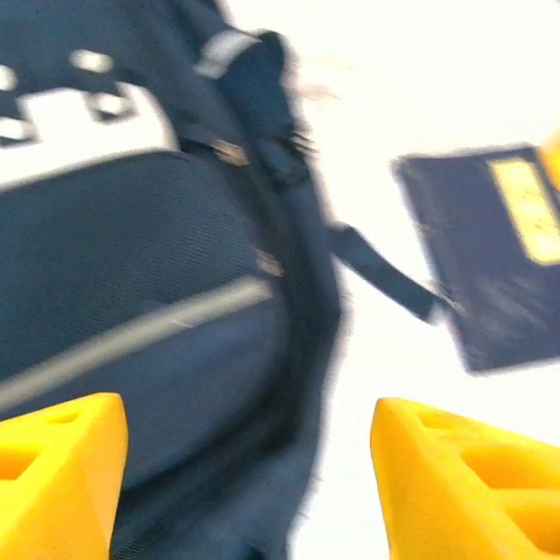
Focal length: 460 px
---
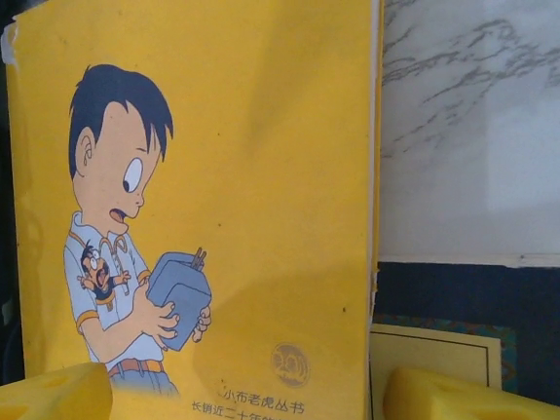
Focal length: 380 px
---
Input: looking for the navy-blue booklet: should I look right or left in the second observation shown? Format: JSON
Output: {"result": "right"}
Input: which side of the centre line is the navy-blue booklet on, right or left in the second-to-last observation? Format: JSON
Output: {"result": "right"}
